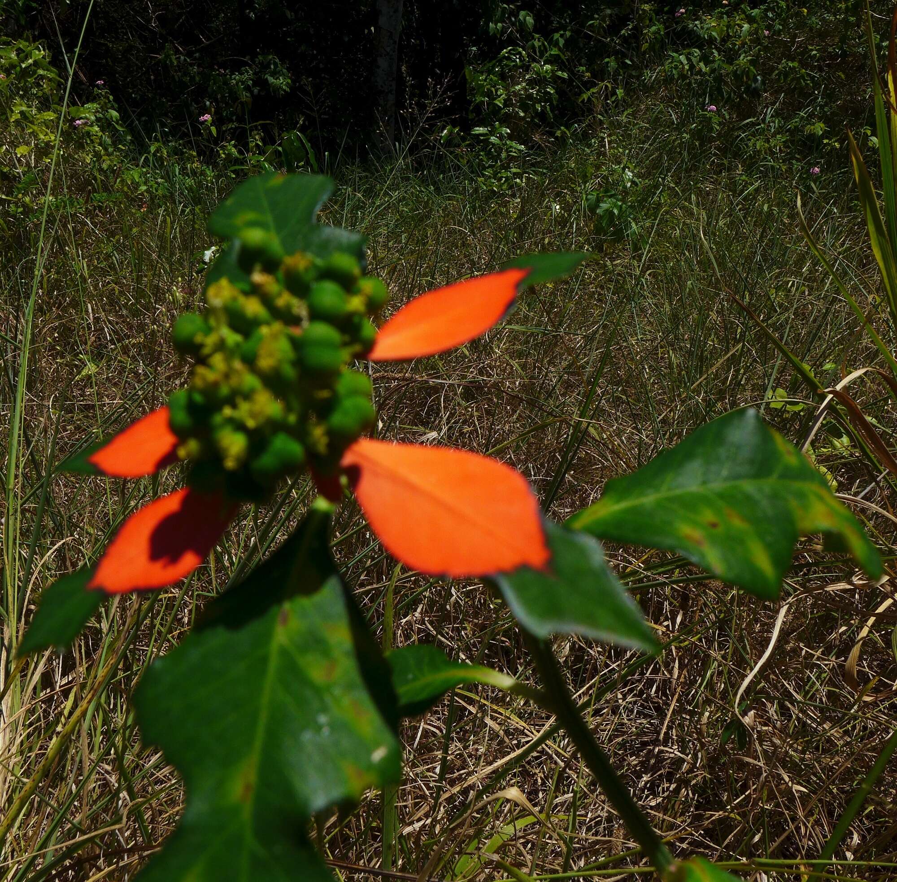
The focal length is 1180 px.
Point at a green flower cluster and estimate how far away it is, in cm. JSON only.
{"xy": [276, 367], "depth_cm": 13.1}
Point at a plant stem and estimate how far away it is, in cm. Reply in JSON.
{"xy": [597, 756], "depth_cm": 14.2}
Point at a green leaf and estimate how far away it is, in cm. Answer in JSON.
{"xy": [728, 504], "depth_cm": 14.6}
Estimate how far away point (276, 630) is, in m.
0.128
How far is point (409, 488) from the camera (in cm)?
12.8
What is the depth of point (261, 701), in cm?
12.3
